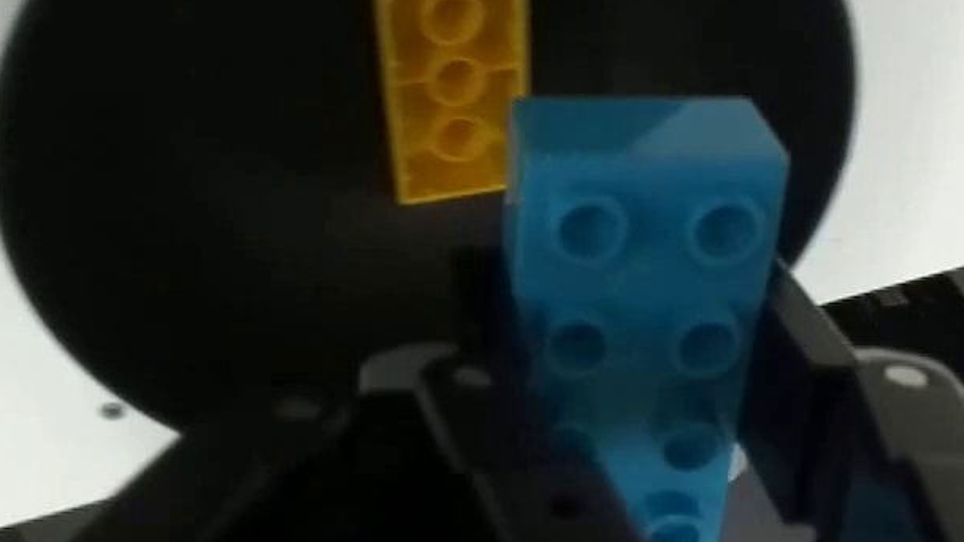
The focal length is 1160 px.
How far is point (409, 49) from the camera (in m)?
0.243
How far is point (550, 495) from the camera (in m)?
0.098
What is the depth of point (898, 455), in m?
0.111
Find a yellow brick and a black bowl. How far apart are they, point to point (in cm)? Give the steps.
Yellow brick: at (459, 84), depth: about 24.7 cm
Black bowl: at (176, 84), depth: about 26.2 cm
Gap across the image: about 6.3 cm
Depth gap = 26.2 - 24.7 = 1.5 cm
Distance = sqrt(gap across the image^2 + depth gap^2) = sqrt(6.3^2 + 1.5^2) = 6.5 cm
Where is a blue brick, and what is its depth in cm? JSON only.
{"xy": [638, 274], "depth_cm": 14.5}
